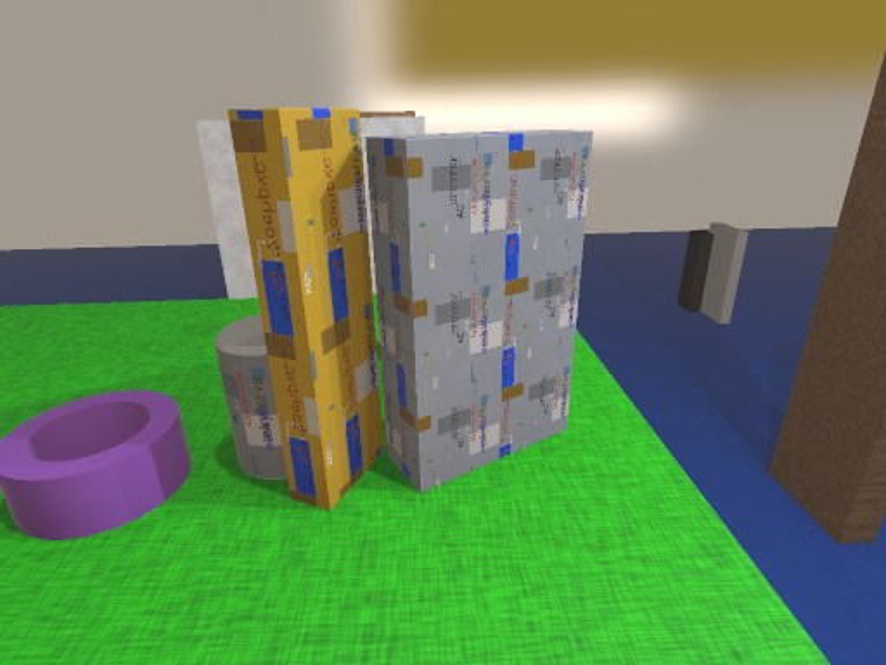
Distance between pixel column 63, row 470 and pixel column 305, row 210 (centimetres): 23 cm
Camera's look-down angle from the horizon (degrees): 23 deg
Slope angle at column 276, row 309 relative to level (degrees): 90 deg
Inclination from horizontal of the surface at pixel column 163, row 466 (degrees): 90 deg
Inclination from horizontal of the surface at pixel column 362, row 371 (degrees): 90 deg
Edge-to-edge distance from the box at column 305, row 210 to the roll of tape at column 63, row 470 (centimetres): 9 cm
